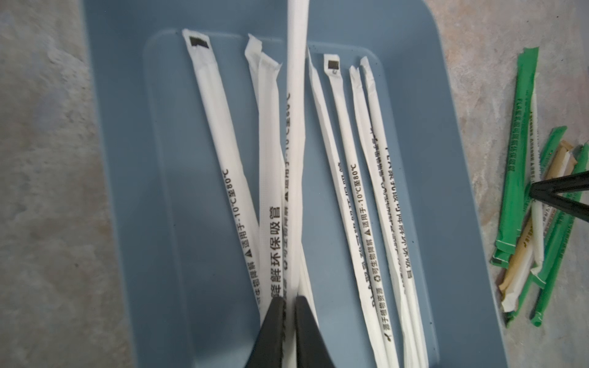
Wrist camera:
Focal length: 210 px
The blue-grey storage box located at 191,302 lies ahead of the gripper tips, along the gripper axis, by 0.5 cm.
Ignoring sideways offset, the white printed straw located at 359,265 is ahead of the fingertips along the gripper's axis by 3.0 cm.
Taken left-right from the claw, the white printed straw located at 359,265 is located 4.1 cm to the right.
